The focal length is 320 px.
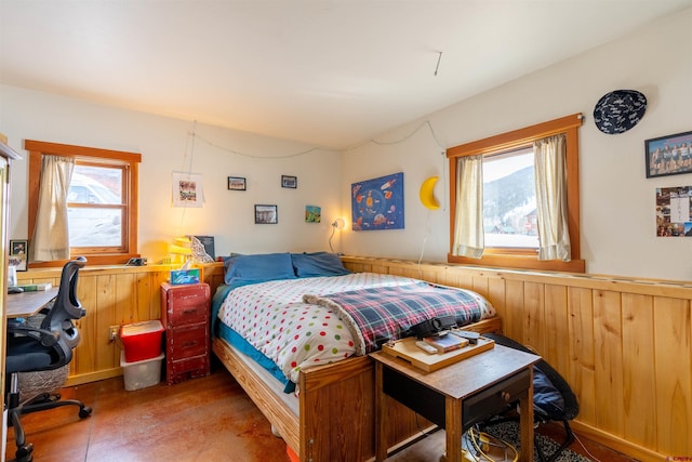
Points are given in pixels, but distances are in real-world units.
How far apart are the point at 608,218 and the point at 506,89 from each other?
1229 mm

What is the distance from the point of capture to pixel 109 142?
2.91 m

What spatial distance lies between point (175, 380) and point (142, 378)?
9.8 inches

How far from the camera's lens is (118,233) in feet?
9.91

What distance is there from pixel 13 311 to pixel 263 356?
132 centimetres

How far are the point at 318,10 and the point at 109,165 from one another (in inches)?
100.0

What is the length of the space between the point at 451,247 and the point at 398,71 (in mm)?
1559

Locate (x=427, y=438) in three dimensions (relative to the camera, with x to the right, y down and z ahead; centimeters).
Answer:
(48, 122, 186)

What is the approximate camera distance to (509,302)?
7.56ft

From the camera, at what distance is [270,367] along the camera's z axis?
1.77 metres

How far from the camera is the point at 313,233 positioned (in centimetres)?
414

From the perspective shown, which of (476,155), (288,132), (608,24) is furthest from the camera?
(288,132)

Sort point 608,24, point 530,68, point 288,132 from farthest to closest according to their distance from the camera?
point 288,132
point 530,68
point 608,24

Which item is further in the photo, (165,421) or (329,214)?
(329,214)

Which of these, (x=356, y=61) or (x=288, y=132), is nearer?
(x=356, y=61)

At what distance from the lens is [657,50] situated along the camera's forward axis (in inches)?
70.9

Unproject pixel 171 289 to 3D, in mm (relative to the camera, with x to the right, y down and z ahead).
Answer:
(-1455, 487, 2629)

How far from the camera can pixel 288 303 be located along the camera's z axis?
2.04m

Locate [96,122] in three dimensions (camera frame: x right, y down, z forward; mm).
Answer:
(-2252, -977, 2850)

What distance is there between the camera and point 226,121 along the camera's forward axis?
3.31 m

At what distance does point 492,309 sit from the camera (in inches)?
90.9

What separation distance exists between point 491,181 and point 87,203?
11.9ft

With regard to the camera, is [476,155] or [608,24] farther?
[476,155]
